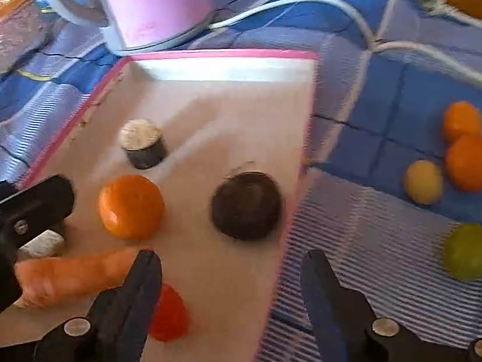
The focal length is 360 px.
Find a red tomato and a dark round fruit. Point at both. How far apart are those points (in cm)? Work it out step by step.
Red tomato: at (171, 316), depth ≈ 16.2 cm
Dark round fruit: at (245, 203), depth ≈ 19.8 cm
Offset across the image ≈ 6.4 cm
Depth offset = 19.8 - 16.2 = 3.6 cm
Straight-line distance = √(offset across the image² + depth offset²) = √(6.4² + 3.6²) = 7.3 cm
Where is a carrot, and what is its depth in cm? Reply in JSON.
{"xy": [48, 279], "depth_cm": 17.8}
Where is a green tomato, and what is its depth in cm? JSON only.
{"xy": [469, 253], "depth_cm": 15.5}
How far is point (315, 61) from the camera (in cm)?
27.4
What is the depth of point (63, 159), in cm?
26.7
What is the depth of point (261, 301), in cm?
17.8
